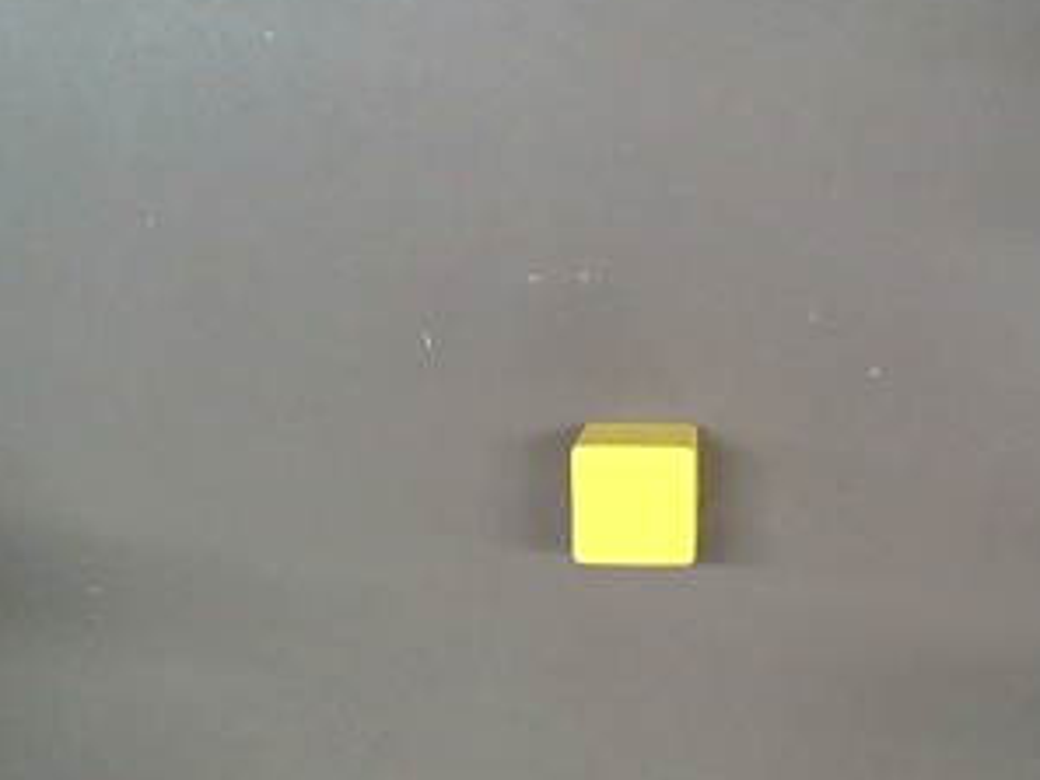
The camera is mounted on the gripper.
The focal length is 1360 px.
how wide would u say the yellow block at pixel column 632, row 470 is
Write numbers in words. fifty-one millimetres
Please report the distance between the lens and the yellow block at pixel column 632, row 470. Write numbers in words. five hundred forty-two millimetres
